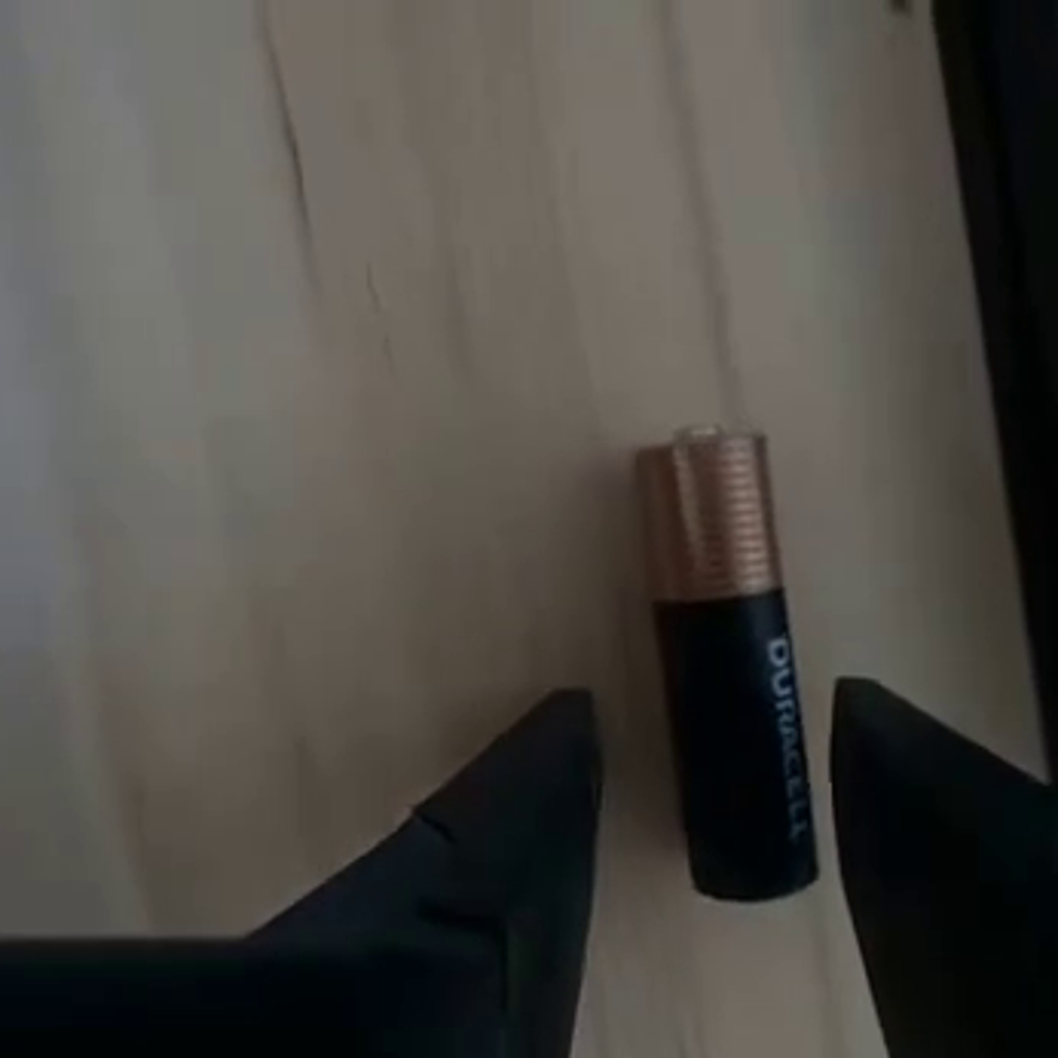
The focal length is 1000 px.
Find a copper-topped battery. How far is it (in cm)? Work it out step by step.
Location: (704, 472)
Endpoints: (699, 430), (717, 598)
Span in pixels = √((717 − 699)² + (598 − 430)²) = 169 px
Real span ≈ 1.7 cm
Distance = focal length × real span / span in pixels = 1000 × 1.7 / 169 = 10.1 cm
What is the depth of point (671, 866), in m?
0.11
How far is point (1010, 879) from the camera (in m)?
0.06
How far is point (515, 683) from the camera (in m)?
0.11
